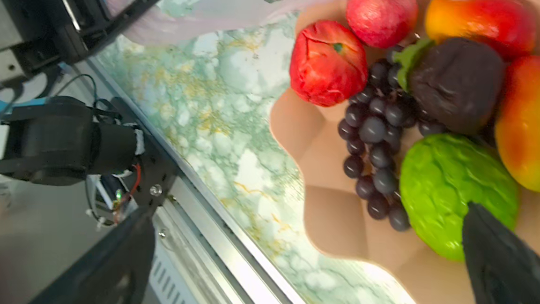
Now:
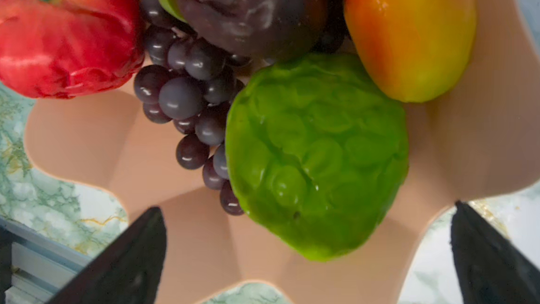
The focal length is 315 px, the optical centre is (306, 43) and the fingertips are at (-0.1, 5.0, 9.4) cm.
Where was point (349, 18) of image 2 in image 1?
[499, 126]
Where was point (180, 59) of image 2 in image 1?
[378, 107]
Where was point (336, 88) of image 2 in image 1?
[482, 161]
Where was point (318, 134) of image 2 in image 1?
[470, 179]
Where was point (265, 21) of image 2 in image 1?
[466, 109]
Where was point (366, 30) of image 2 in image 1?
[512, 136]
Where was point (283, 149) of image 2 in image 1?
[448, 178]
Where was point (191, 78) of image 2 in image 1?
[386, 121]
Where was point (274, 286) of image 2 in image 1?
[388, 276]
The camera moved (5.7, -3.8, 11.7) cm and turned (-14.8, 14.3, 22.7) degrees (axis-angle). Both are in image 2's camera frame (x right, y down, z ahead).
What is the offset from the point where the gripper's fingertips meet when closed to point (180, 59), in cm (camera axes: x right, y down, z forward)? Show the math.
Match in image 1: (378, 107)
Lens distortion: small
With the camera's turn undone = (378, 107) rotated by (14.8, -14.3, -22.7) degrees = (302, 10)
Disparity in x = 302 - 180 = 122 px
Pixels from centre = 302 - 306 = -4 px
Depth = (focal length × move right - pixels from centre × move ahead) / disparity = (315 × 5.7 - (-4) × 11.7) / 122 = (1795.5 - (-46.8)) / 122 = 1842.3 / 122 = 15.1 cm
Right of the camera = (x - centre x) × depth / focal length = (180 - 306) × 15.1 / 315 = -6.0 cm
Down from the camera = (y - centre y) × depth / focal length = (59 - 43) × 15.1 / 315 = 0.8 cm
Offset = (right, down, depth) - fingertips = (-6.0, 0.8, 15.1) - (-0.1, 5.0, 9.4) = (-5.9, -4.2, 5.7) cm
Between the fingers? no
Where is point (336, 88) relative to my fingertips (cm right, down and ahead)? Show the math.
Match in image 1: (482, 161)
Lens distortion: small, but non-square pixels can throw off triangulation
Depth by eye ≈ 11.2 cm
Right of the camera = (x - centre x) × depth / focal length = (336 - 306) × 11.2 / 315 = 1.1 cm
Down from the camera = (y - centre y) × depth / focal length = (88 - 43) × 11.2 / 315 = 1.6 cm
Offset = (right, down, depth) - fingertips = (1.1, 1.6, 11.2) - (-0.1, 5.0, 9.4) = (1.2, -3.4, 1.8) cm
Between the fingers? no
